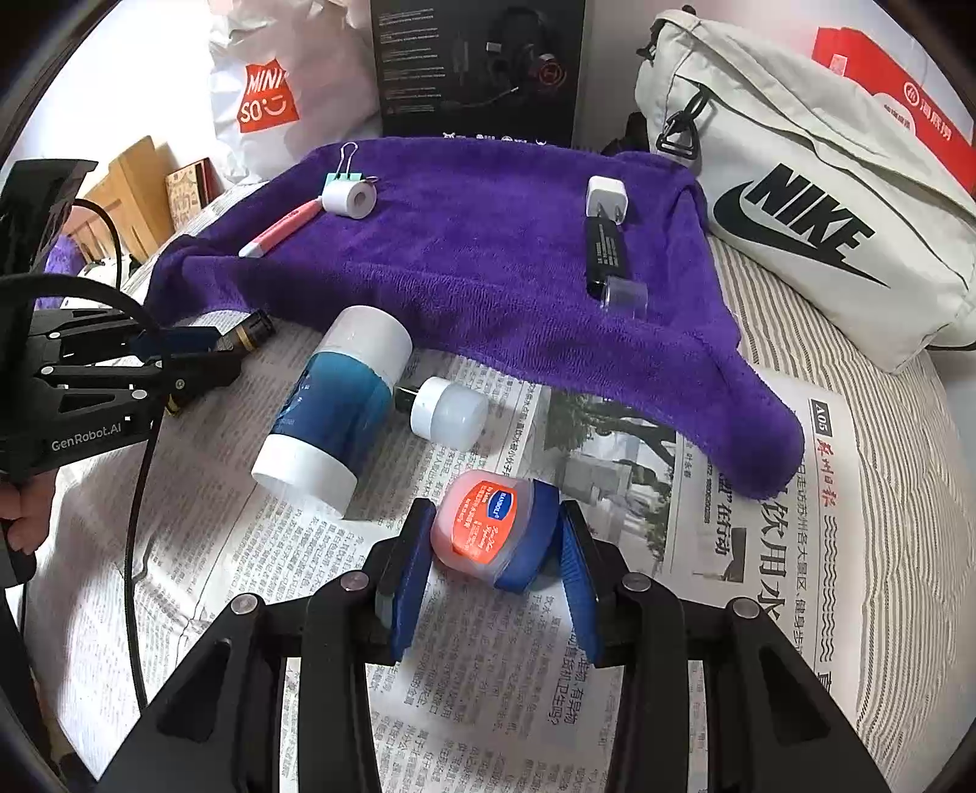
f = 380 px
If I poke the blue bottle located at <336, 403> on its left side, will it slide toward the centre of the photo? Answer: Yes
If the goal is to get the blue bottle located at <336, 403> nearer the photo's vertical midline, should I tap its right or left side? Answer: Left
